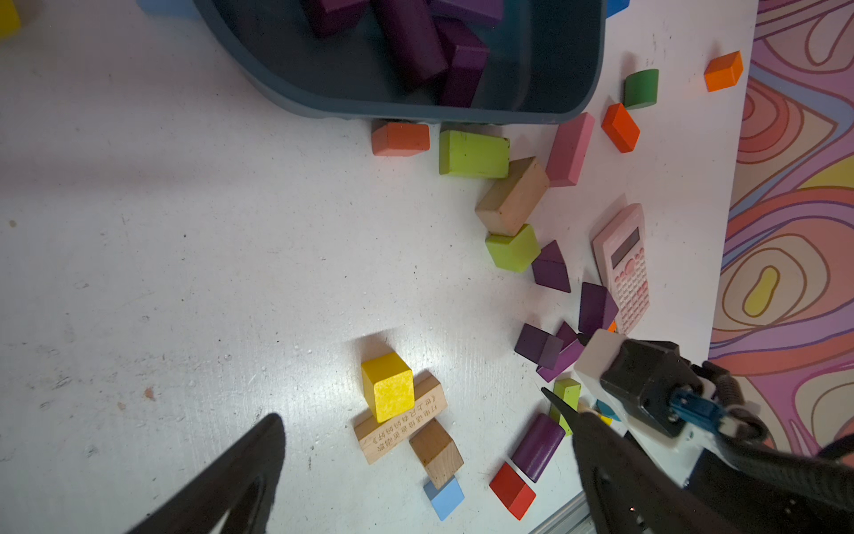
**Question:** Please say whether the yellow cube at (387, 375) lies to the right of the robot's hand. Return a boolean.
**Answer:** False

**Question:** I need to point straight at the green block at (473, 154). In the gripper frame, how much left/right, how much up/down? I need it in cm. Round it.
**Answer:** right by 3, then up by 5

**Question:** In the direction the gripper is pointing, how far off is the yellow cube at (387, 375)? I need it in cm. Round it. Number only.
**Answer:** 9

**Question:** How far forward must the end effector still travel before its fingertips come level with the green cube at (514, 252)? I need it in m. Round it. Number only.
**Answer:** 0.16

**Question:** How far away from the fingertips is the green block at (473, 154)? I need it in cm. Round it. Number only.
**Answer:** 19

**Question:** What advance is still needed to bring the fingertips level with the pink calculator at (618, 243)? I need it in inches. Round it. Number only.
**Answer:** 10

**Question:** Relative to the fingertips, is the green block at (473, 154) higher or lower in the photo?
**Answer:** Higher

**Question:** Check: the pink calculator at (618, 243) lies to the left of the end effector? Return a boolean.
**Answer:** False

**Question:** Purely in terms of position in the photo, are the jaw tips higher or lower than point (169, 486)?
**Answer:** Higher

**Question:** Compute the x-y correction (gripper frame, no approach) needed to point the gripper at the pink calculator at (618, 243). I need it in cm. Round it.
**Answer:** right by 22, then down by 5

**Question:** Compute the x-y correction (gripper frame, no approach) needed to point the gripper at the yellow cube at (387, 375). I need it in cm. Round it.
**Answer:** left by 3, then down by 7

